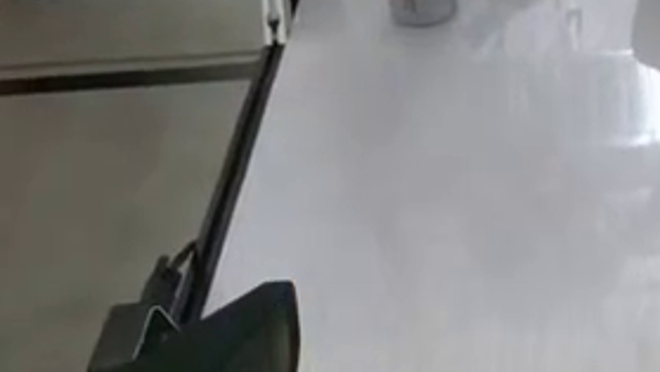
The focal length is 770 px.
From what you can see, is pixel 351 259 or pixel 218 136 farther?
pixel 218 136

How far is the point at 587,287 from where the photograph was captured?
1.419ft

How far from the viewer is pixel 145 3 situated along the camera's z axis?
251.6cm

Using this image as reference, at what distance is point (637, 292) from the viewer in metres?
0.422

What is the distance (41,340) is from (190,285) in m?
1.248

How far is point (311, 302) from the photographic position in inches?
18.67

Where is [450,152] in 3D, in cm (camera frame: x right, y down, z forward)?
(8.4, -2.3, 53.4)

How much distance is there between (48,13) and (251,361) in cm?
271.6

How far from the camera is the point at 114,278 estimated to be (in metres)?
1.701

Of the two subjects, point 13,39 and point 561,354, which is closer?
point 561,354

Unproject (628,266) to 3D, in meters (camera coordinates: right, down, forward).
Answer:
(0.174, 0.047, 0.435)

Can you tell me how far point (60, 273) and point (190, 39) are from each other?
0.848m

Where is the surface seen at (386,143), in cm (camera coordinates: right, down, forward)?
(4.2, -3.0, 55.7)

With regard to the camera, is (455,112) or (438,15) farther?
(438,15)

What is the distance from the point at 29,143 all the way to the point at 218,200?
1.711 meters

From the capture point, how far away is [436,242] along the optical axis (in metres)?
0.483

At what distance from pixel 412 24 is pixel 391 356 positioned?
1.024 ft

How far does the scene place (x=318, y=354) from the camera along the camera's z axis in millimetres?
449

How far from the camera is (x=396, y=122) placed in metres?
0.569

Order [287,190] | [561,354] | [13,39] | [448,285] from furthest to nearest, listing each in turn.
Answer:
1. [13,39]
2. [287,190]
3. [448,285]
4. [561,354]

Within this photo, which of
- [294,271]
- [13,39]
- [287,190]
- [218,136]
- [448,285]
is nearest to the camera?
[448,285]

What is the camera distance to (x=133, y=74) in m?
2.250

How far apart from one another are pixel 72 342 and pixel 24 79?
3.326 feet
